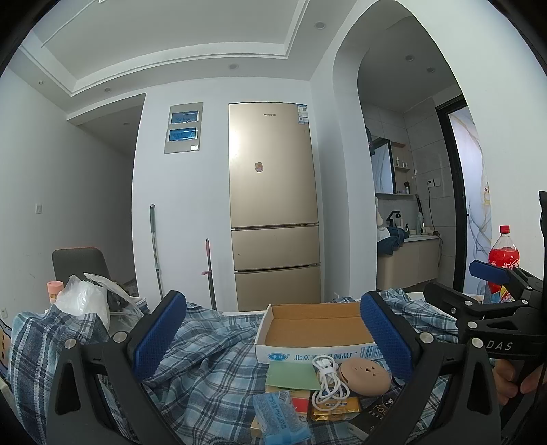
(1) Point (201, 124) — depth? Spell it out.
Solution: five feet
(2) Checking: how far is point (293, 352) from point (435, 134)? Spell it out.
Solution: eight feet
(3) Point (327, 288) is less than 8 feet from camera, true?
Solution: yes
